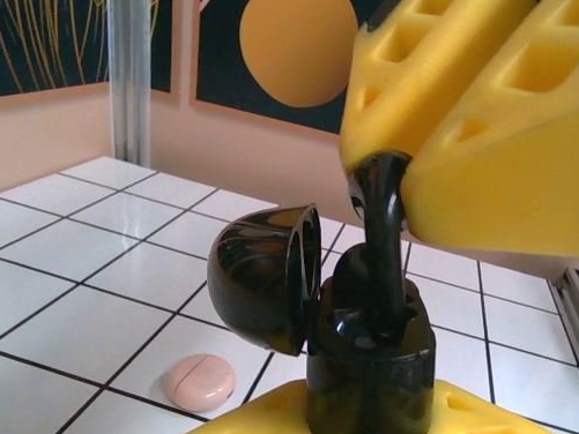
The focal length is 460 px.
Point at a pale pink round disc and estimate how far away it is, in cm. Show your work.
Location: (199, 384)
Endpoints: (163, 383), (235, 383)
Span in pixels = 235 - 163 = 72 px
Physical span ≈ 5.2 cm
Distance = focal length × physical span / span in pixels = 460 × 5.2 / 72 = 33.2 cm
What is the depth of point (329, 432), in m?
0.067
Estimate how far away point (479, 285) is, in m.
0.593
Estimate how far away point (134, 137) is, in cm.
73.9
